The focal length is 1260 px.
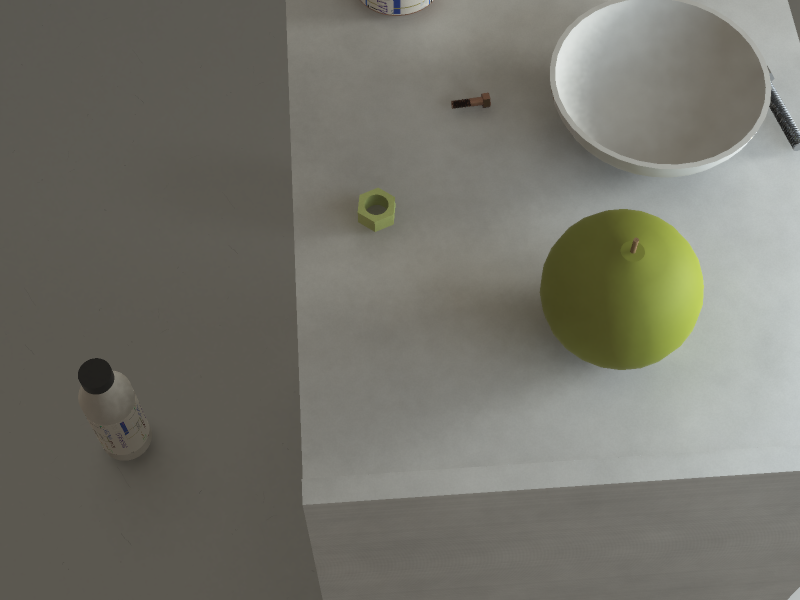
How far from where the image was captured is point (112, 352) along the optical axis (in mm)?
1301

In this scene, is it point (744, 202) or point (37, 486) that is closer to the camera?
point (744, 202)

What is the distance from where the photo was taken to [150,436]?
1.250 m

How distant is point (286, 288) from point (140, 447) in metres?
0.230

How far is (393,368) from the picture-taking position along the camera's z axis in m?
0.641

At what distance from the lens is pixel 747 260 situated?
2.199 ft

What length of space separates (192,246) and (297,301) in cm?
72.5

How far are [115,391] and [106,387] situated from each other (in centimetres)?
1.8

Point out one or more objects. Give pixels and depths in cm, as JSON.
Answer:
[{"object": "bowl", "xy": [659, 86], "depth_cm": 72.1}]

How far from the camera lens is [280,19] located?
1514 mm

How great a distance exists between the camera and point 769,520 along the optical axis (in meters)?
0.678

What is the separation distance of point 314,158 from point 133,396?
53.6cm

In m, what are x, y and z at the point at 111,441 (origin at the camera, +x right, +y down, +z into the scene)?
(-0.274, 0.135, 1.201)

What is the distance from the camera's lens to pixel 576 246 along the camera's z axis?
23.55 inches

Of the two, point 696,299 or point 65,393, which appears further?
point 65,393

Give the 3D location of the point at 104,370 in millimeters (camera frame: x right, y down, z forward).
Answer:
(-264, 63, 1127)

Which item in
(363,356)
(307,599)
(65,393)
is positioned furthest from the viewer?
(65,393)

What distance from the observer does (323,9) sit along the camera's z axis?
75.5 cm
